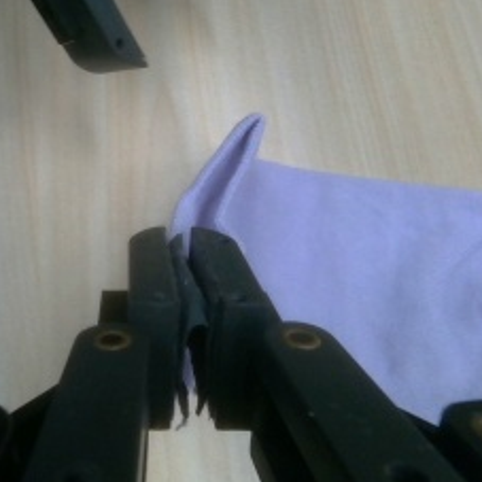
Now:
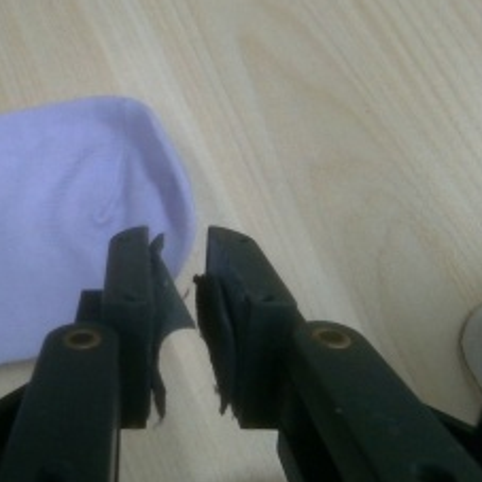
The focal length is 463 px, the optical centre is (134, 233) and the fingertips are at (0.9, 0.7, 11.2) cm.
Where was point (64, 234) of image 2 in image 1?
[454, 316]
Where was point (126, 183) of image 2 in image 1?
out of view
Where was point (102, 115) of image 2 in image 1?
out of view
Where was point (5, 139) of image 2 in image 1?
[407, 208]
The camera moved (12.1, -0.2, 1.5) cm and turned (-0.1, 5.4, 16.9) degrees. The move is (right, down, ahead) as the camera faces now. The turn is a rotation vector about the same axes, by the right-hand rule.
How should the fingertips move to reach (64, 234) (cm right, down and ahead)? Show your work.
In image 1: (454, 316)
Lens distortion: small
Corrected for the turn = (454, 316) rotated by (0.1, -5.4, -16.9) degrees = (403, 226)
Shift in x = 403 - 64 = 339 px
Pixels from centre = 403 - 134 = 269 px
Depth = (focal length * move right - pixels from centre * move ahead) / shift = (463 * 12.1 - 269 * 1.5) / 339 = (5602.3 - 403.5) / 339 = 5198.8 / 339 = 15.3 cm
Right of the camera = (x - centre x) * depth / focal length = (64 - 134) * 15.3 / 463 = -2.3 cm
Down from the camera = (y - centre y) * depth / focal length = (234 - 233) * 15.3 / 463 = 0.0 cm
From the fingertips = (right, down, depth) - fingertips = (-2.3, 0.0, 15.3) - (0.9, 0.7, 11.2) = (-3.2, -0.7, 4.1) cm
Between the fingers? no
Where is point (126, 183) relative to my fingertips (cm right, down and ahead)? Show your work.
In image 1: out of view, so can't triangulate
Estimated depth ≈ 15.8 cm
Right of the camera = (x - centre x) * depth / focal length = (126 - 134) * 15.8 / 463 = -0.3 cm
Down from the camera = (y - centre y) * depth / focal length = (183 - 233) * 15.8 / 463 = -1.7 cm
From the fingertips = (right, down, depth) - fingertips = (-0.3, -1.7, 15.8) - (0.9, 0.7, 11.2) = (-1.2, -2.4, 4.6) cm
Between the fingers? no
